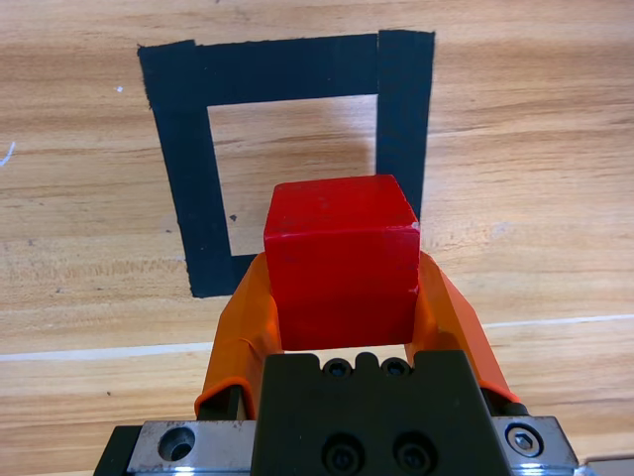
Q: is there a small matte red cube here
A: yes
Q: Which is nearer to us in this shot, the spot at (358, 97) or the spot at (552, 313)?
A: the spot at (358, 97)
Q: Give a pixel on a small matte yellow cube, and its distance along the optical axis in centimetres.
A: no small matte yellow cube in view
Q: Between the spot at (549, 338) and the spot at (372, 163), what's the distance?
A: about 13.5 centimeters
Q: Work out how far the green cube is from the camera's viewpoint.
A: no green cube in this image
